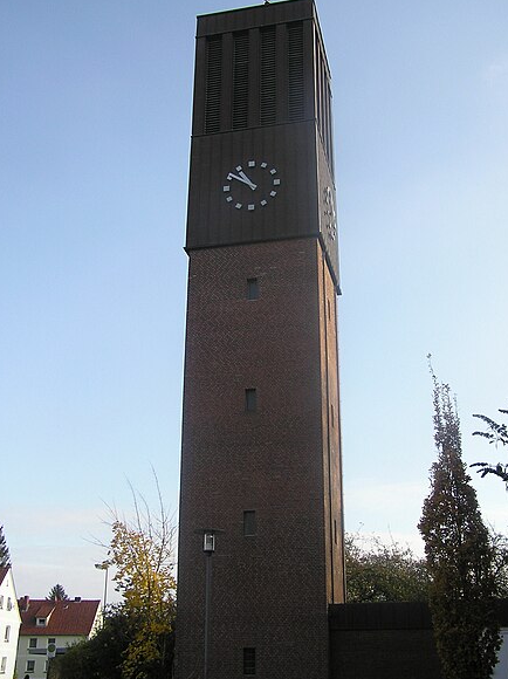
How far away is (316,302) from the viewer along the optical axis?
2619 centimetres

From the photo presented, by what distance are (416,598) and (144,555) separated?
52.4 ft

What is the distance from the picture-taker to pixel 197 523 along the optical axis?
80.0ft

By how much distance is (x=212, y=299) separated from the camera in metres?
27.2

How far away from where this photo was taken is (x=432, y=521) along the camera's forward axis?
19.9 meters

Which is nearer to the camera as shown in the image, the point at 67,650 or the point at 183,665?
the point at 183,665

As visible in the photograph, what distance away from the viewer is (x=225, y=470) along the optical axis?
81.2 feet

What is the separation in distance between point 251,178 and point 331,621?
583 inches

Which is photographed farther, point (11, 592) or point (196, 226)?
point (11, 592)

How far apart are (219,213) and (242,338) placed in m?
4.81

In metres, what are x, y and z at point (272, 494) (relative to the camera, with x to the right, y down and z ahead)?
(0.54, 4.62, 24.11)

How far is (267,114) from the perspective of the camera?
29.4 m

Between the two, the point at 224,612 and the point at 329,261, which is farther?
the point at 329,261

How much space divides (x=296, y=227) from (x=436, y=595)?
12856mm

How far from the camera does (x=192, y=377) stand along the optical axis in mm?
26346

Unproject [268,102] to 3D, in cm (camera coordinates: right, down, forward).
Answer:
(53, -866, 2952)

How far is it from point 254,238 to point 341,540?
34.5ft

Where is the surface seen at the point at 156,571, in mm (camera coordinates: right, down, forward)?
(-3338, 7936, 27649)

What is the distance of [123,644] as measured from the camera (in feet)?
90.9

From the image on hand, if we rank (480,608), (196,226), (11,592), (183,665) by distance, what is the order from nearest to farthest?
(480,608), (183,665), (196,226), (11,592)

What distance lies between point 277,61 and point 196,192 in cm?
605

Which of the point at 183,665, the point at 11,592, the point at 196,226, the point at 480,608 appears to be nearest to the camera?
the point at 480,608

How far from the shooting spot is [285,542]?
2351 centimetres
